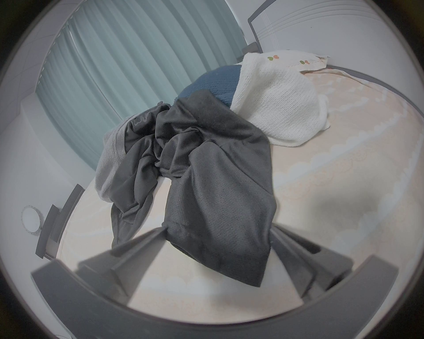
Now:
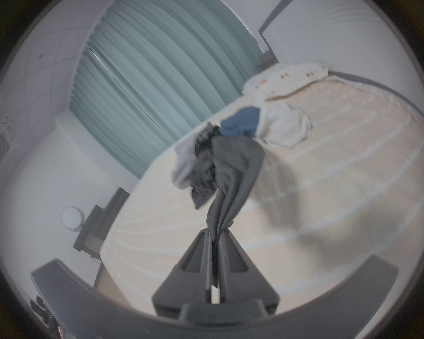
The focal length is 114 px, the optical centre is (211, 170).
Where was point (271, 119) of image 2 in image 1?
[266, 75]
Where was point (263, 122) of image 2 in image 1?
[248, 79]
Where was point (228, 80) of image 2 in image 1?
[203, 68]
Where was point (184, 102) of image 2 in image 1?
[151, 87]
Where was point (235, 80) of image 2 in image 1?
[212, 70]
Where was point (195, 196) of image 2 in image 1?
[116, 225]
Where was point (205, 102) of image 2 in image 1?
[175, 90]
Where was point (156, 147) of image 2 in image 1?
hidden
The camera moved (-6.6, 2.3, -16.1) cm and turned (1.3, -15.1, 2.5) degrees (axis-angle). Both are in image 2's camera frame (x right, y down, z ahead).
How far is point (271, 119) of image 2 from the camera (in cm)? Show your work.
Same point in image 1: (266, 75)
Lens distortion: too large to triangulate
Depth by eye ≈ 23.2 cm
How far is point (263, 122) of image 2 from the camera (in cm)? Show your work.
Same point in image 1: (248, 79)
Lens distortion: too large to triangulate
Depth by eye ≈ 24.2 cm
